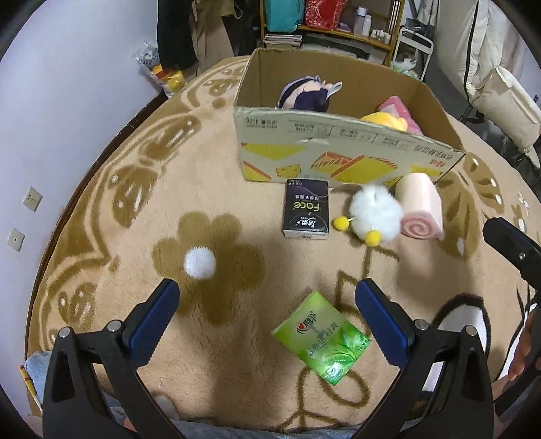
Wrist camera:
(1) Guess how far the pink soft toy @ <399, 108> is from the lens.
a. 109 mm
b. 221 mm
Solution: b
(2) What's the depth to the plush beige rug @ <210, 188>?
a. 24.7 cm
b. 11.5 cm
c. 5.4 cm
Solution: a
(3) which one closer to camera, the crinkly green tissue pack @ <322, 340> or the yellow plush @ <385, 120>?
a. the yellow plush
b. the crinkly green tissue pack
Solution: b
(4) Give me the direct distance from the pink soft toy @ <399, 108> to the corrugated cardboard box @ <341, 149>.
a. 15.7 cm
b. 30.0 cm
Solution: a
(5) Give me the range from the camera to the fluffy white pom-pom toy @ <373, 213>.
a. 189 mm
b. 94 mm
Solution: a
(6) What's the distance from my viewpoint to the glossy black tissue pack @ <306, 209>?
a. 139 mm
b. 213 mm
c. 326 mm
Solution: b
